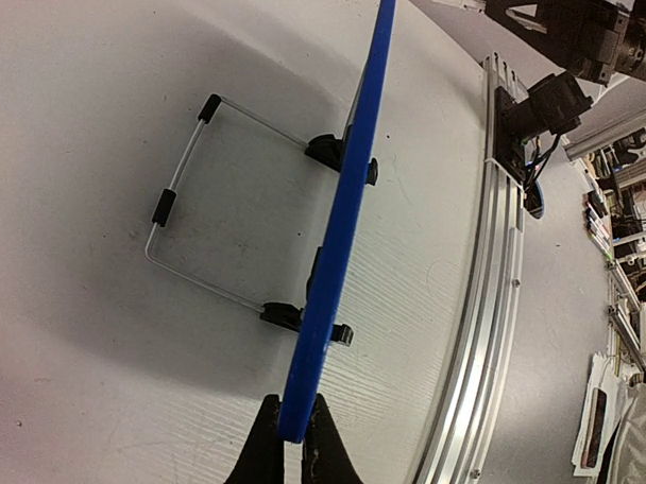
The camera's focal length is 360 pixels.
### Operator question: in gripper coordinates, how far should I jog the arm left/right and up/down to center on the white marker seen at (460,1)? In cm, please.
11.8 right, 14.2 up

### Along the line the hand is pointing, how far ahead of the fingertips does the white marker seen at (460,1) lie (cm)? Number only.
19.8

